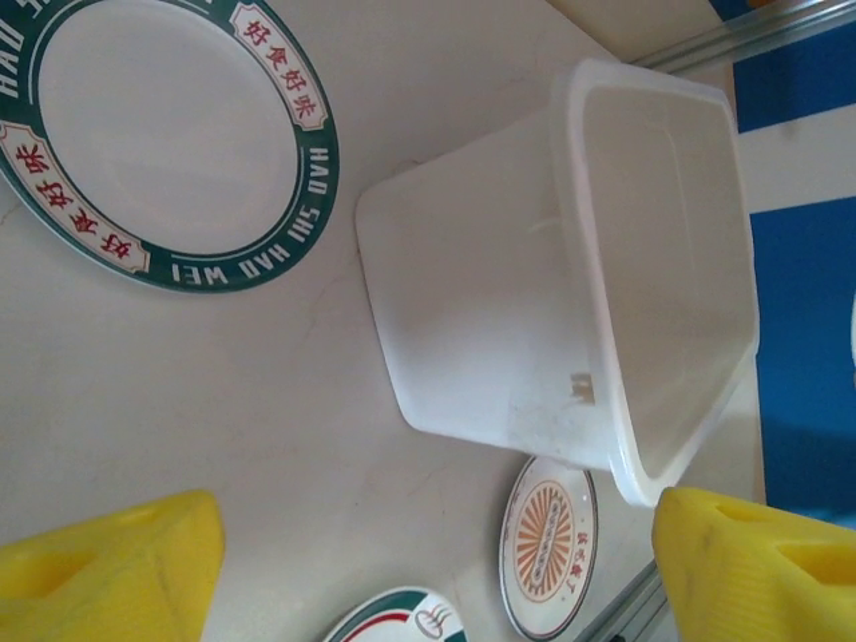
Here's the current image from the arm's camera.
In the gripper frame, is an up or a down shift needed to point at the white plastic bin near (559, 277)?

down

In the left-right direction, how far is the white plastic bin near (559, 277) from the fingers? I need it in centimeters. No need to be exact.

right 6 cm

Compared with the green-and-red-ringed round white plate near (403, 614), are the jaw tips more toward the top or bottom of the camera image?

top

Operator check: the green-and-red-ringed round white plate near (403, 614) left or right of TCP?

left

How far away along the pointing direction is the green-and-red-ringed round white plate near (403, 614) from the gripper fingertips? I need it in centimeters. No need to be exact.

around 17 cm

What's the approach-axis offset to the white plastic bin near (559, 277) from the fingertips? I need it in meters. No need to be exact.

around 0.17 m

